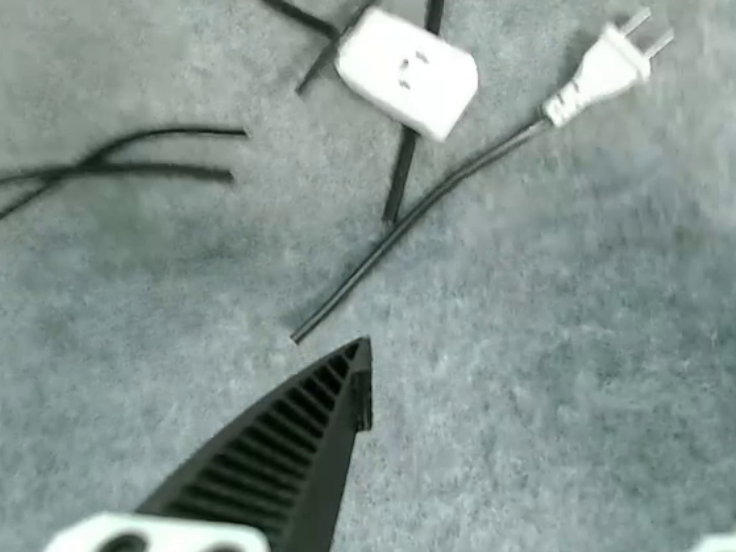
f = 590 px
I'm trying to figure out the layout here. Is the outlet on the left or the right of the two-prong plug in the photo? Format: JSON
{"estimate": "left"}
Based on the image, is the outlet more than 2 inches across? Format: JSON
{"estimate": false}
